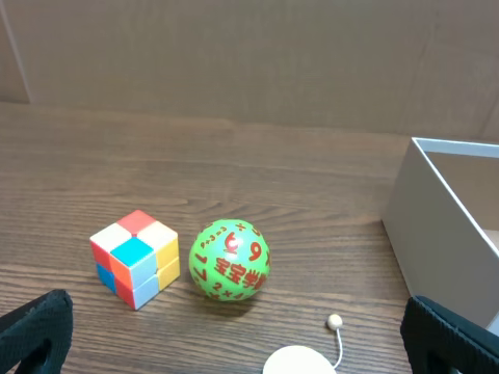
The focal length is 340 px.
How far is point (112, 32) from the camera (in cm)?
53.0
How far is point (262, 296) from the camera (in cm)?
28.7
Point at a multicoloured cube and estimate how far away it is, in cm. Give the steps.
Pixel: (136, 244)
Edges: (103, 282), (170, 228)
Span in the image = √((170 - 103)² + (282 - 228)²) = 86 px
Real span ≈ 7.0 cm
Distance = focal length × real span / span in the image = 340 × 7.0 / 86 = 27.7 cm
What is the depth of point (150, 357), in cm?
23.7
